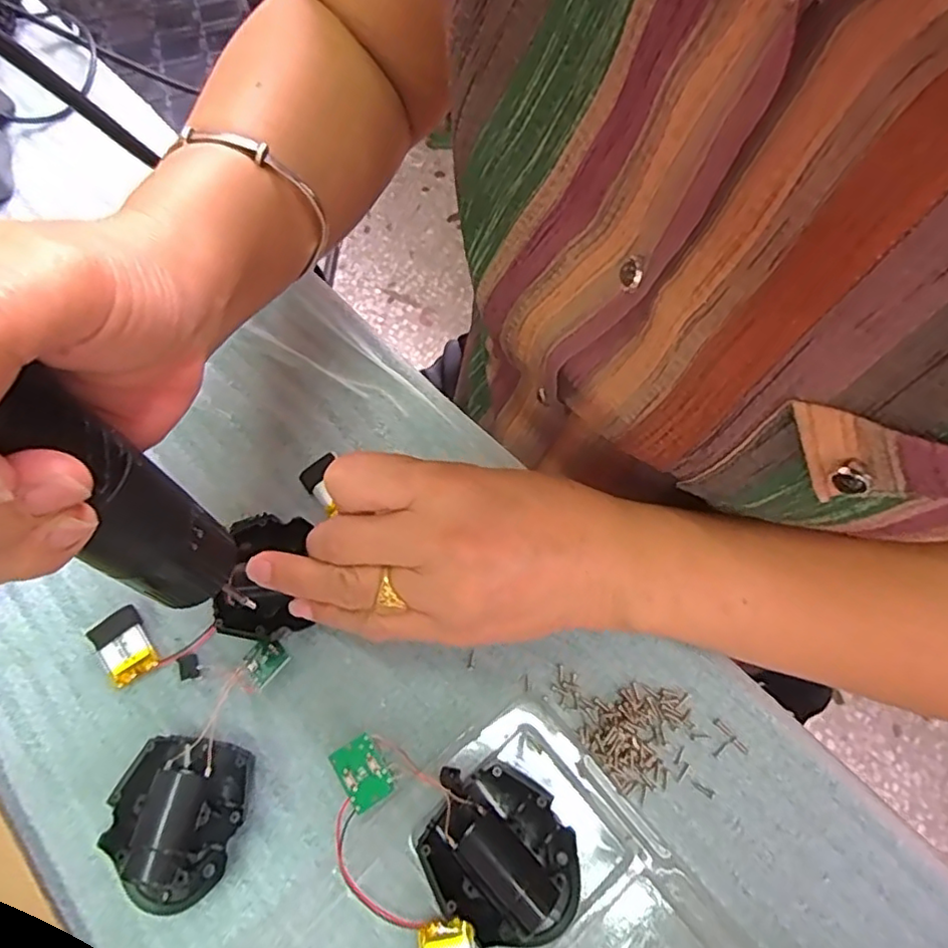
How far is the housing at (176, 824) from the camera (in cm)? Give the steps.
Edge pixels: (205, 737), (140, 910)
Real size ≈ 7.3 cm
Apparent size = √((205 - 140)² + (910 - 737)²) = 185 px
Focal length ≈ 620 px
Depth = focal length · real size / apparent size = 620 · 7.3 / 185 = 24.5 cm
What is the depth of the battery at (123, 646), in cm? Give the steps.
Edge pixels: (107, 616), (141, 676)
Real size ≈ 3.1 cm
Apparent size = √((141 - 107)² + (676 - 616)²) = 69 px
Depth = focal length · real size / apparent size = 620 · 3.1 / 69 = 27.9 cm
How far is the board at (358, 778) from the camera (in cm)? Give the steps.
Edge pixels: (349, 741), (380, 802)
Real size ≈ 2.8 cm
Apparent size = √((380 - 349)² + (802 - 741)²) = 68 px
Depth = focal length · real size / apparent size = 620 · 2.8 / 68 = 25.5 cm
